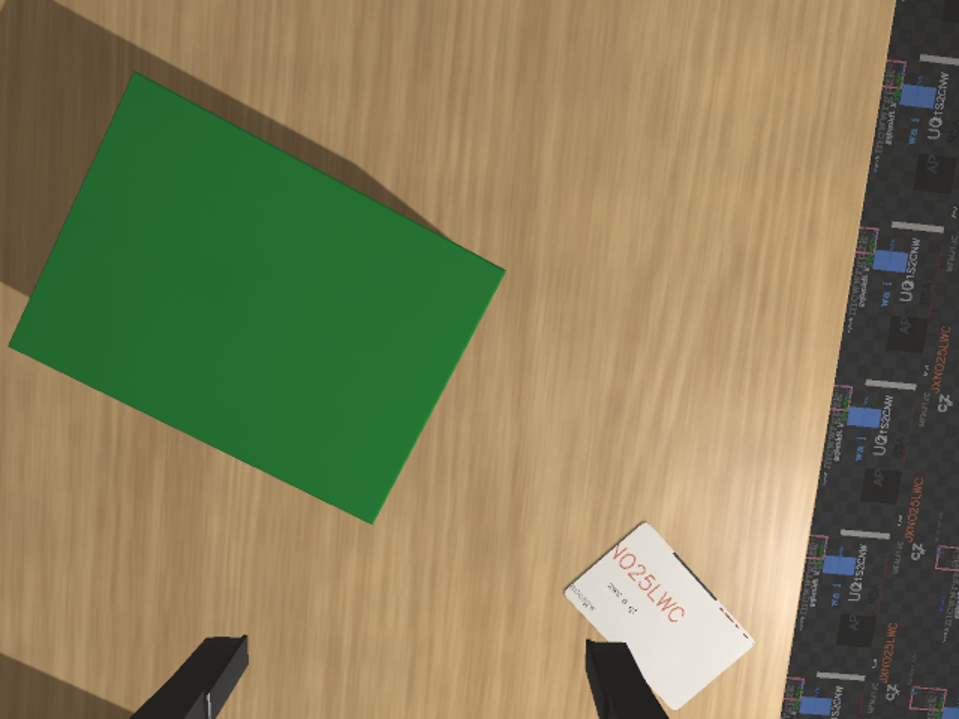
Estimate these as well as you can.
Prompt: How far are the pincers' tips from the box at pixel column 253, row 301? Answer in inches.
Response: About 5.8 in

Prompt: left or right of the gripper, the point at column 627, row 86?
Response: Right

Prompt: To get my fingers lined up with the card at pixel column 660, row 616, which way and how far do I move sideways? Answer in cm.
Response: Right: 10.0 cm

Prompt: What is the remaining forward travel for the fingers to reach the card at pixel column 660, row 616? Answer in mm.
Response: About 173 mm

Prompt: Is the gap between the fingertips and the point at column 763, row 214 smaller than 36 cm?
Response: Yes

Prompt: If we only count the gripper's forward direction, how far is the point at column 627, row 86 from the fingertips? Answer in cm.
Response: About 17.9 cm

